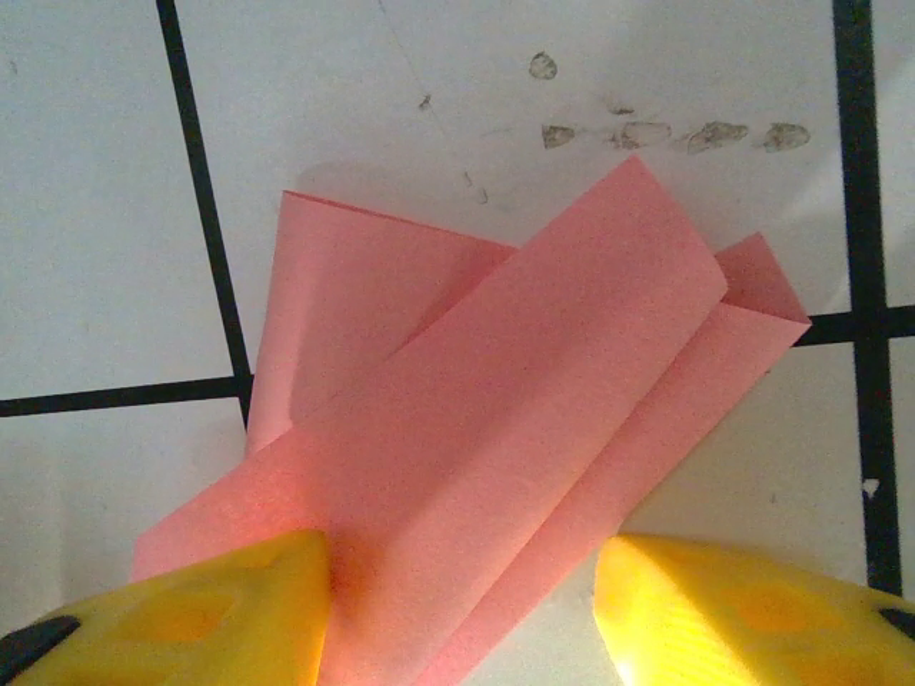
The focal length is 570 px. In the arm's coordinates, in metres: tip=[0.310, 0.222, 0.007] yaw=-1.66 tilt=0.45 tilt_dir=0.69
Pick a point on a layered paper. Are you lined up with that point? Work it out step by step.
Layered paper: pixel (501, 415)
Spot straight below the gripper: (469, 557)
Offset right in the image ≈ 0.008 m
Offset up in the image ≈ 0.027 m
Image right, in the arm's axes = (cos(yaw), sin(yaw)) = (cos(-1.66), sin(-1.66)) = (-0.089, -0.996)
Image up, in the arm's axes = (-sin(yaw), cos(yaw)) = (0.996, -0.089)
Move = offset right · image right + offset up · image up = 0.008 · (-0.089, -0.996) + 0.027 · (0.996, -0.089) = (0.026, -0.010) m
Target = tip + move = (0.310, 0.222) + (0.026, -0.010) = (0.336, 0.212) m
Length of the move = √(0.026² + (-0.010)²) = 0.028 m
Lined up (within 0.02 m)? 0.028 ≥ 0.02, so no
